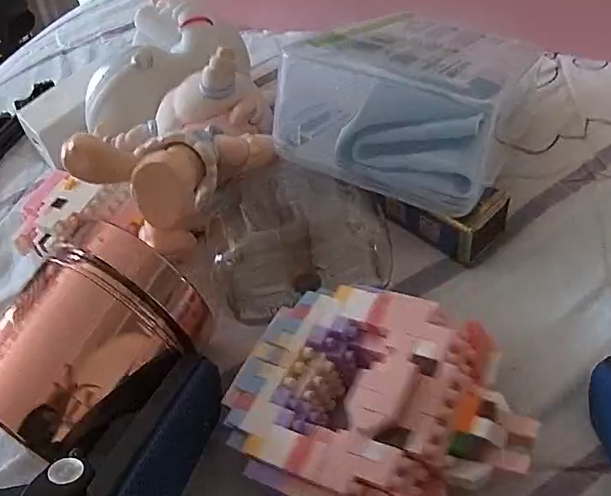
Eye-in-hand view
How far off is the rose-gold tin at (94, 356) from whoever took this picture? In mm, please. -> 99 millimeters
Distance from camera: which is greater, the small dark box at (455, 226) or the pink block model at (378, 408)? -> The small dark box
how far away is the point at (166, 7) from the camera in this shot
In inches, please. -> 7.4 inches
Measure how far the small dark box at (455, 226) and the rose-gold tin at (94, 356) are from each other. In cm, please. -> 9.4 centimeters
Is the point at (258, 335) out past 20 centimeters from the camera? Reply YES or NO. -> NO
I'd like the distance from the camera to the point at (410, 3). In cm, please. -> 21.7 centimeters
